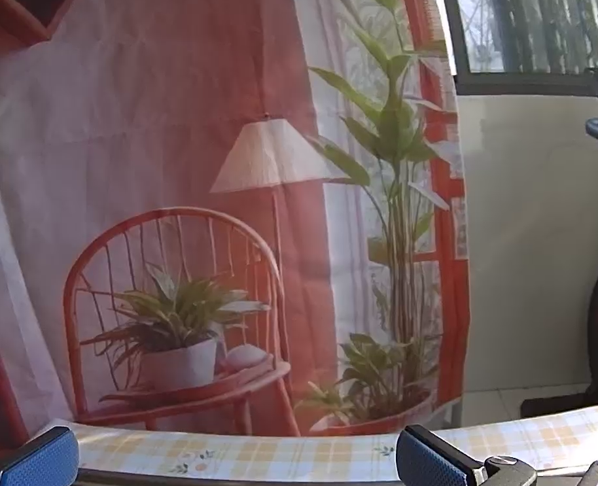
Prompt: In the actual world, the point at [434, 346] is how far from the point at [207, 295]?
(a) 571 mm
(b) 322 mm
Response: (a)

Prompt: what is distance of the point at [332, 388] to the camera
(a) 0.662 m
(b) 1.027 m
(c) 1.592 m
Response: (b)

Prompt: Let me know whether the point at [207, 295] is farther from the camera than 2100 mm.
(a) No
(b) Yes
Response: (a)

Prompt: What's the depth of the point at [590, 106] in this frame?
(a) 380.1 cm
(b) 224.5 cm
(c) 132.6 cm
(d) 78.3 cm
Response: (c)

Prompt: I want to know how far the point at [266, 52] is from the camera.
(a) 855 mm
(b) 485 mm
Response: (a)

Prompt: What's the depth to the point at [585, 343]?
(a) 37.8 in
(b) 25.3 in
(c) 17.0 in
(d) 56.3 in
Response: (d)

